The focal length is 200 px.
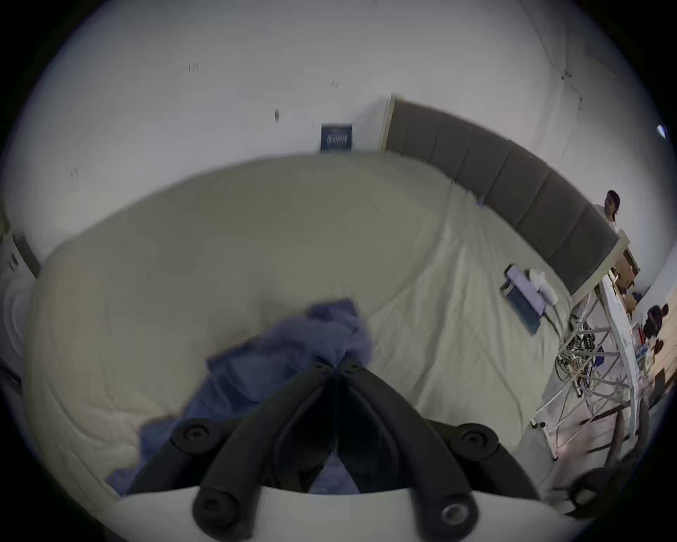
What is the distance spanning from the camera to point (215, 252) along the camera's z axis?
321mm

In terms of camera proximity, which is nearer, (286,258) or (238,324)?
(238,324)

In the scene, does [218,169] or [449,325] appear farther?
[218,169]

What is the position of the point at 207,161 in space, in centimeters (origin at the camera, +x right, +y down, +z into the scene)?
(-54.5, -45.8, 63.2)

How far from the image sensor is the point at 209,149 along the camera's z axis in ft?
1.975

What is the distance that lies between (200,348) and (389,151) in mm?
1067

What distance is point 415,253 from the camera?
0.380m

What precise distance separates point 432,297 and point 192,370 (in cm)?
37.7

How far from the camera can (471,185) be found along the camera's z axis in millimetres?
594

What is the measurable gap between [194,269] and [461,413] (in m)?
0.476

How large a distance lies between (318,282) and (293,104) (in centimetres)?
82.6

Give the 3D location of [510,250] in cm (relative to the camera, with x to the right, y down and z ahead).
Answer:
(50.5, -6.4, 44.4)

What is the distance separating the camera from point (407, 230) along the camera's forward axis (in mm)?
426

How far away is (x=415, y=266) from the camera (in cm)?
35.7

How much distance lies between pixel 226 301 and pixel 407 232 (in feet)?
1.231

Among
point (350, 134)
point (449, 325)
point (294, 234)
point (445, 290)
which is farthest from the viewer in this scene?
point (350, 134)

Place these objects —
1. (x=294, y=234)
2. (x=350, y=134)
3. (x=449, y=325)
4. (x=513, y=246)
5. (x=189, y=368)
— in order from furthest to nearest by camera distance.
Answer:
1. (x=350, y=134)
2. (x=513, y=246)
3. (x=294, y=234)
4. (x=449, y=325)
5. (x=189, y=368)

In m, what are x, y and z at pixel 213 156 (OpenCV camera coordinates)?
(-0.519, -0.480, 0.633)

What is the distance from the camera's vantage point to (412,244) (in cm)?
39.7

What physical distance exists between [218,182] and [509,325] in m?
0.855

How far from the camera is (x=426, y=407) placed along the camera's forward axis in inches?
8.02

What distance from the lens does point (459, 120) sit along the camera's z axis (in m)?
0.528

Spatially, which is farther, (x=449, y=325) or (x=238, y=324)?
(x=449, y=325)
